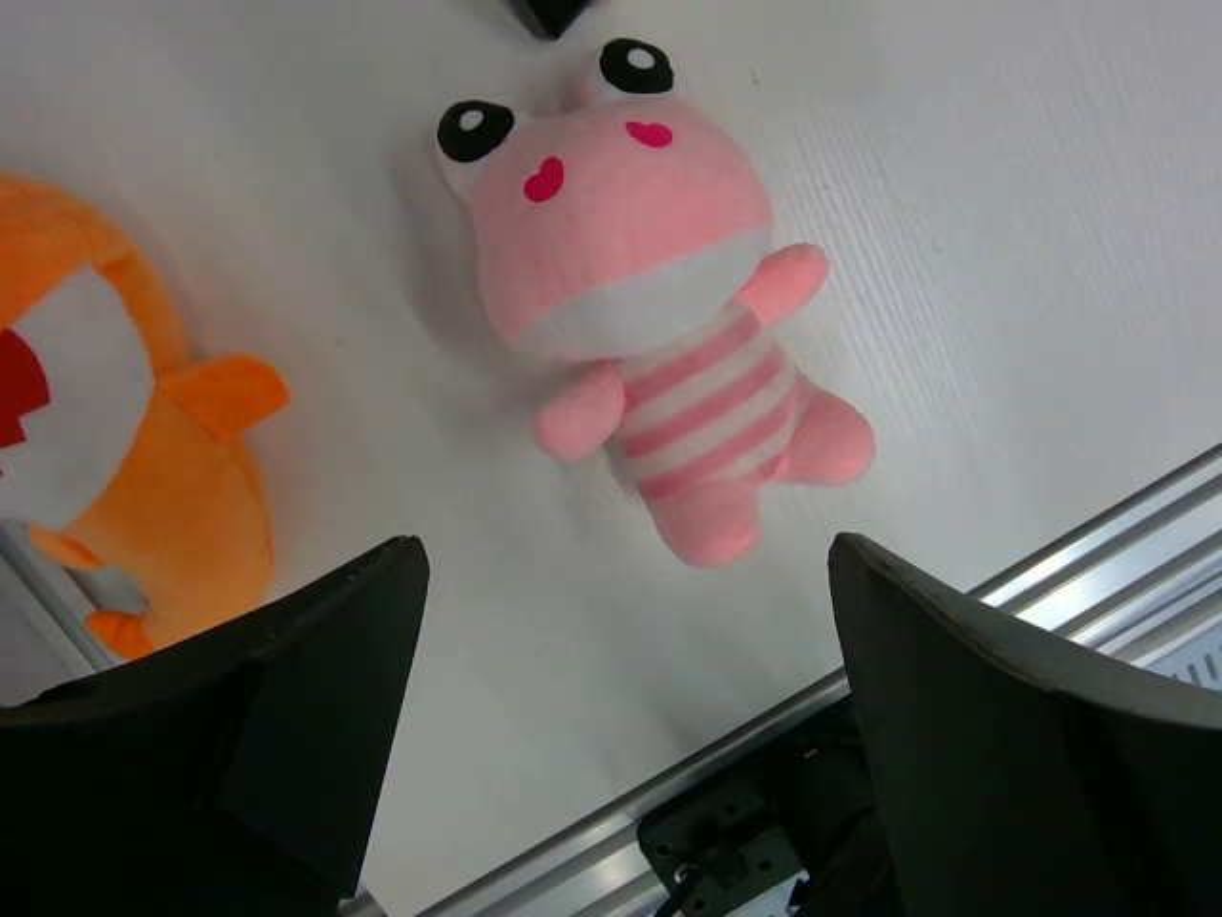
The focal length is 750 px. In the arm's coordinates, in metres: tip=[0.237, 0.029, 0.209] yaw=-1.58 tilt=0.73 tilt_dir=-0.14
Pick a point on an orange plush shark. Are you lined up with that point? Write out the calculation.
Orange plush shark: pixel (134, 480)
Spot straight below the gripper: (588, 458)
Error right in the picture ≈ -0.155 m
Error up in the picture ≈ -0.001 m
Picture right, in the arm's axes = (cos(yaw), sin(yaw)) = (cos(-1.58), sin(-1.58)) = (-0.009, -1.000)
Picture up, in the arm's axes = (-sin(yaw), cos(yaw)) = (1.000, -0.009)
Move = error right · picture right + error up · picture up = -0.155 · (-0.009, -1.000) + (-0.001) · (1.000, -0.009) = (0.000, 0.155) m
New position = tip + move = (0.237, 0.029) + (0.000, 0.155) = (0.237, 0.184) m
Distance to move = √(0.000² + 0.155²) = 0.155 m
Lined up (within 0.02 m)? 0.155 ≥ 0.02, so no
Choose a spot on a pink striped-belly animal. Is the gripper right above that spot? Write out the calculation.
Pink striped-belly animal: pixel (650, 325)
Spot straight below the gripper: (588, 458)
Error right in the picture ≈ 0.022 m
Error up in the picture ≈ 0.049 m
Picture right, in the arm's axes = (cos(yaw), sin(yaw)) = (cos(-1.58), sin(-1.58)) = (-0.009, -1.000)
Picture up, in the arm's axes = (-sin(yaw), cos(yaw)) = (1.000, -0.009)
Move = error right · picture right + error up · picture up = 0.022 · (-0.009, -1.000) + 0.049 · (1.000, -0.009) = (0.049, -0.022) m
New position = tip + move = (0.237, 0.029) + (0.049, -0.022) = (0.286, 0.007) m
Distance to move = √(0.049² + (-0.022)²) = 0.054 m
Lined up (within 0.02 m)? 0.054 ≥ 0.02, so no
